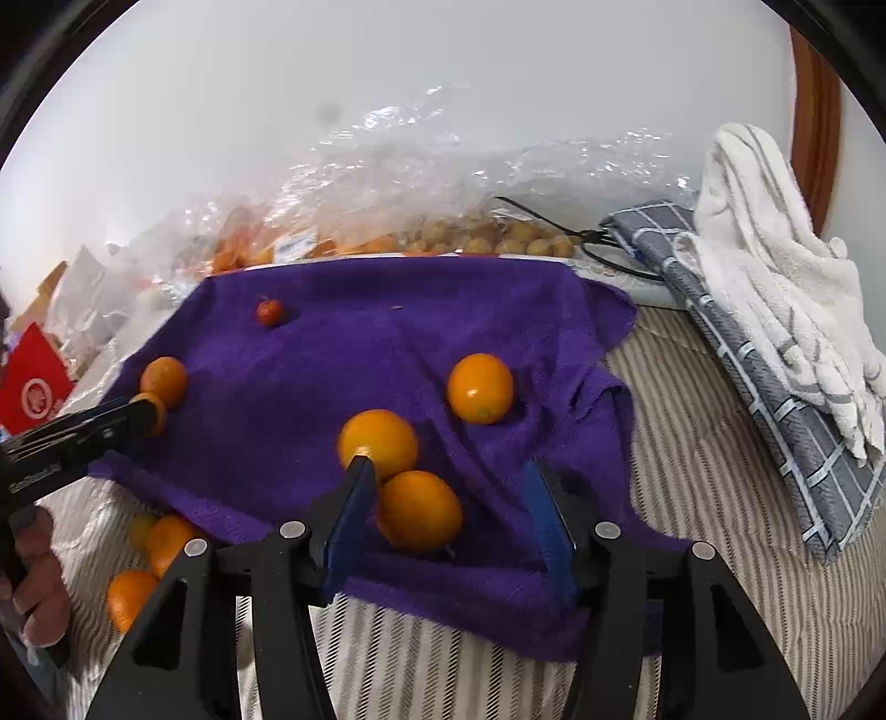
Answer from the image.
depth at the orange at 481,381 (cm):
15.3
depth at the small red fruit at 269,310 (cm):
23.9
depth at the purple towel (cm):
22.4
